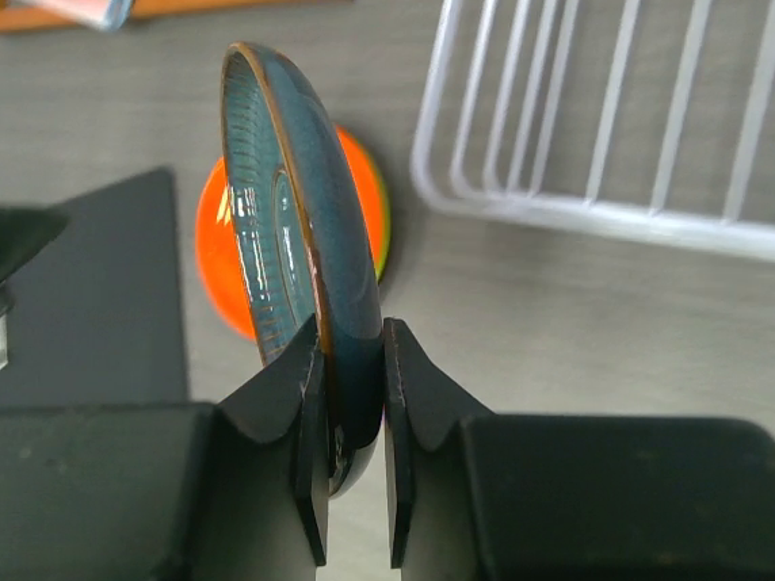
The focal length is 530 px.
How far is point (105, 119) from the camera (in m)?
0.503
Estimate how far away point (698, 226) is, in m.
0.264
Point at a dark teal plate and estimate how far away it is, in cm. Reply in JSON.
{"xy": [309, 194], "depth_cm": 10.8}
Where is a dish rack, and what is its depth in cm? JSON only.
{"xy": [614, 92], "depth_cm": 28.6}
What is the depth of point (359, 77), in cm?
36.5
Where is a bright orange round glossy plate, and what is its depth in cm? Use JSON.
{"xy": [216, 252], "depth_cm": 38.6}
